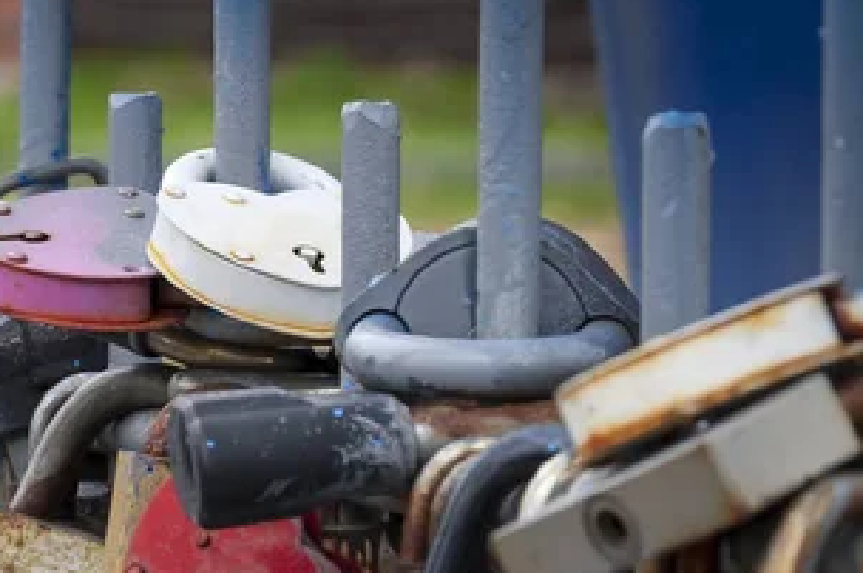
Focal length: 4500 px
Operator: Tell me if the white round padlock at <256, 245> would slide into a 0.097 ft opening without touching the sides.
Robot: no
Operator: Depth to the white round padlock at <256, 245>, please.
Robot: about 4.4 ft
